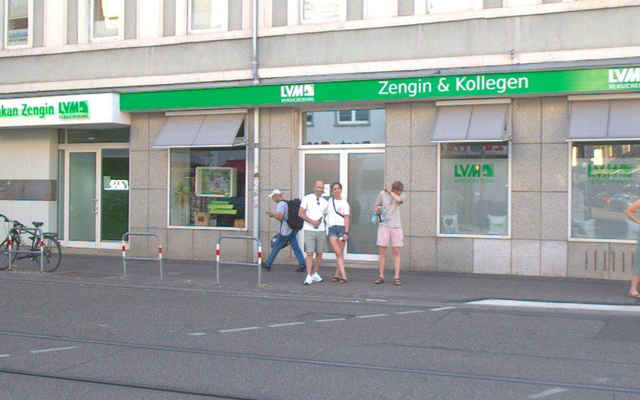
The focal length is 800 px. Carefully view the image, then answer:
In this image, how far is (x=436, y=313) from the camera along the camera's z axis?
11.4 meters

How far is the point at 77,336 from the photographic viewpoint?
29.7 ft

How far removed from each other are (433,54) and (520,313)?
20.9 ft

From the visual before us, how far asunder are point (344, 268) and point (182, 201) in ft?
18.7

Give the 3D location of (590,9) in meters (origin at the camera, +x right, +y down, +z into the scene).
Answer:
(5.01, -3.36, 14.72)

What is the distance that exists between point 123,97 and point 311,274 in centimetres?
725

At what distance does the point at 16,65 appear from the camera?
20.8 m

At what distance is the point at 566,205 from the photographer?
1493 cm

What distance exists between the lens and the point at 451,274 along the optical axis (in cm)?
1590

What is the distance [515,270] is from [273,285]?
4.64m

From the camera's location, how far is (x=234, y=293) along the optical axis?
13553mm

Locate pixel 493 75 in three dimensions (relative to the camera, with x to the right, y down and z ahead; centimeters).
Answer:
(337, -231, 1548)

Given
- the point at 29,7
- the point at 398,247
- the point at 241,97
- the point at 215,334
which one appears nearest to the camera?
the point at 215,334

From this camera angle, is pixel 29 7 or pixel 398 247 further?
pixel 29 7

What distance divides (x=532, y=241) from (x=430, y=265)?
2078 millimetres

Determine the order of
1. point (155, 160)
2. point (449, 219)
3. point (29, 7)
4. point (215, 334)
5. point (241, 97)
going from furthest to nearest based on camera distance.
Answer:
point (29, 7)
point (155, 160)
point (241, 97)
point (449, 219)
point (215, 334)

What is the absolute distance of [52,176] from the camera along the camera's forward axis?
2031 centimetres

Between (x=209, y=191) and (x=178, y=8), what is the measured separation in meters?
4.12

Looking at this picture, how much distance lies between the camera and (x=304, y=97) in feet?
54.9

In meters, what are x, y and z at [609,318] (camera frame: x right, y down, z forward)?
(3.96, 1.54, 10.95)

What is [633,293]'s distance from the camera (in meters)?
12.7

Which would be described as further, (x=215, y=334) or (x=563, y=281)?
(x=563, y=281)

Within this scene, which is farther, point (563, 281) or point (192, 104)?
point (192, 104)
